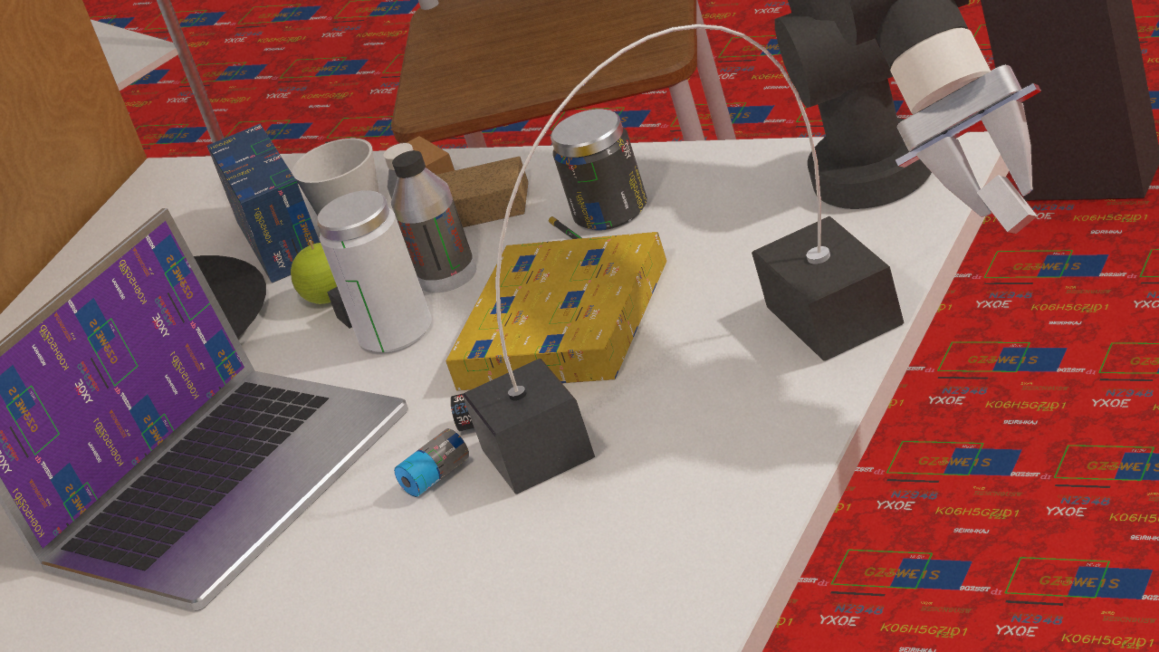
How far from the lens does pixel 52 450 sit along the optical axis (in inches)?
98.11

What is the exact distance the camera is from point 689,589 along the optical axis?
2205 millimetres

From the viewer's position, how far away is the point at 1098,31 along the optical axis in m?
3.896

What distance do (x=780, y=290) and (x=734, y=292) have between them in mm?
112

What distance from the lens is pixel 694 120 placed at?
3818mm

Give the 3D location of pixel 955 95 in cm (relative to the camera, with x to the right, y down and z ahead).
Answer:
(30.0, -18.4, 219.3)

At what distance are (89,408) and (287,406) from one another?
0.616 feet

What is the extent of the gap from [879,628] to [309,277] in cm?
100.3

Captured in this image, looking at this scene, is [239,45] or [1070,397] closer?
[1070,397]

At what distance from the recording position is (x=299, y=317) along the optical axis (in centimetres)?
275.3

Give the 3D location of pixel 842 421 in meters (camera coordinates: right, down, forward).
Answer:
(0.224, 0.081, 2.342)

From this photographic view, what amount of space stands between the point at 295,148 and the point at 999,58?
4.864ft

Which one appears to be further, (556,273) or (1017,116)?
(556,273)

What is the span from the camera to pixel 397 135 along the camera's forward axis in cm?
385.3

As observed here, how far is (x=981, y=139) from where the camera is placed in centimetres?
267.9

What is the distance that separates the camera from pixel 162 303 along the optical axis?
2586 millimetres
